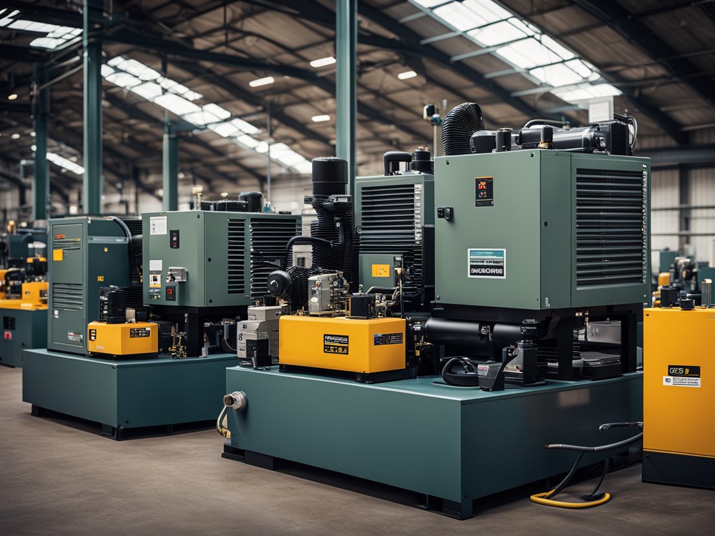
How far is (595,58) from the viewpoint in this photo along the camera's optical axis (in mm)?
13025

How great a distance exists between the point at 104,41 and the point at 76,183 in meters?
17.2

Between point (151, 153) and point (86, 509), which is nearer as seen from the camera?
point (86, 509)

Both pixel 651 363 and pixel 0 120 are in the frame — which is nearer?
pixel 651 363

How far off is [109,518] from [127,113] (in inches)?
668

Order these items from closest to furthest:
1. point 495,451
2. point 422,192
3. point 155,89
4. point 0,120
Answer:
point 495,451, point 422,192, point 155,89, point 0,120

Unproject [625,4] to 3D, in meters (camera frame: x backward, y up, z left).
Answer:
(-11.49, 3.75, -3.81)

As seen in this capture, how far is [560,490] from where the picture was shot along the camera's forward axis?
399cm

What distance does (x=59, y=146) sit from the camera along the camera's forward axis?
952 inches

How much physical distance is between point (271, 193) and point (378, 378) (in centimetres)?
1842

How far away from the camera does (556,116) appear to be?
1515cm

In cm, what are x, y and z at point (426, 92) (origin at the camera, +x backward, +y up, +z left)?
(-1531, 333, -131)

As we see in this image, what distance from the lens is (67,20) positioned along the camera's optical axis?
12.9m

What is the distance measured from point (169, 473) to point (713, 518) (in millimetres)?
2791

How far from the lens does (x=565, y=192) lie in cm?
396

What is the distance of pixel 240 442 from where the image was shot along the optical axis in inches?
185

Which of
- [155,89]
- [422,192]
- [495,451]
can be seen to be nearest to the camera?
[495,451]

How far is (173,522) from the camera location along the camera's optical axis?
3615 millimetres

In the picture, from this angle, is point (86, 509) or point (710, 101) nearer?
point (86, 509)

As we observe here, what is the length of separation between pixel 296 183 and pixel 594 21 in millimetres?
10353

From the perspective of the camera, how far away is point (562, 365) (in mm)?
4180

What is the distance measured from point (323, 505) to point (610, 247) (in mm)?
1988

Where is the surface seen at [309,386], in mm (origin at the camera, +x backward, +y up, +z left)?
(-4246, -622, 251)
